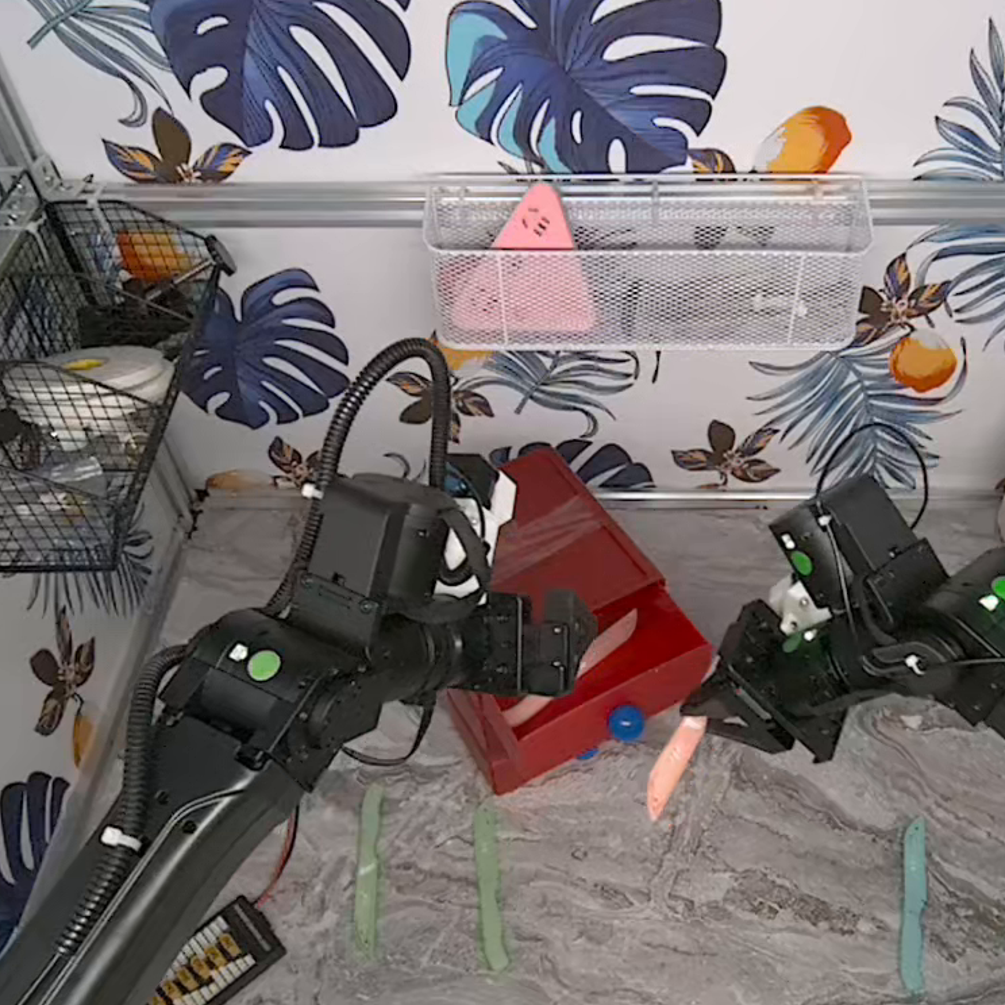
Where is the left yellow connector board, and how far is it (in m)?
(262, 946), 0.876 m
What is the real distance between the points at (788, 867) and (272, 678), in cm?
60.7
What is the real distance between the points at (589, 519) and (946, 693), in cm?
46.9
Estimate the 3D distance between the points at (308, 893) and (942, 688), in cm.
64.6
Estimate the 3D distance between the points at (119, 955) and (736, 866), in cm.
62.2
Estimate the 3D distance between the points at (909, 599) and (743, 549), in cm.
64.5
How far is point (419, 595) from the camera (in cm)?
53.6
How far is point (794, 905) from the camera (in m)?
0.922
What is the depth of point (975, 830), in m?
0.966
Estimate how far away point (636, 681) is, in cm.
80.8
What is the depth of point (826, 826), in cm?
96.7
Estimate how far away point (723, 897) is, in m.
0.924
